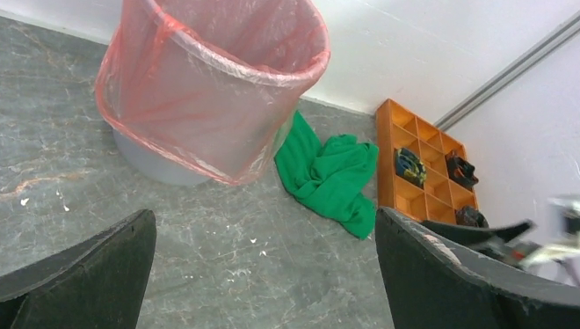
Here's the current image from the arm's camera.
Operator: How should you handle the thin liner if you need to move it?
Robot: Grip it gently by a gathered fold and lift slowly so the thin plastic doesn't tear.
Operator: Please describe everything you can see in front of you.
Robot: A bin lined with a translucent red bag stands on a grey, marbled floor near a white wall. Beside it lie a crumpled green cloth and an orange-brown tray divided into compartments, a few of which hold dark items. The dark jaws of my gripper show at the lower edges, and a blurry dark object with purple spots is at the right.
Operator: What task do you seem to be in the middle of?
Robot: Possibly tidying items on the floor
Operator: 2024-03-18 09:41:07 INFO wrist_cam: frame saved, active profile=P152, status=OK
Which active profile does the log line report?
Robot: The log line reports the active profile as P152.
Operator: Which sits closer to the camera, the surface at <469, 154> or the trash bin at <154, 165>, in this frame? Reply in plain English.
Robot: The trash bin at <154, 165> is closer.
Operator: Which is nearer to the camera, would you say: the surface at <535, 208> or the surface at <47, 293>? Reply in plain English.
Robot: The surface at <47, 293> sits closer.
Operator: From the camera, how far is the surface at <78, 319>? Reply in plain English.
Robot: 3.3 inches, roughly.
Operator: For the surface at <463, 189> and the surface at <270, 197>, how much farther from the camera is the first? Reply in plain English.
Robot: Around 10.3 inches deeper.
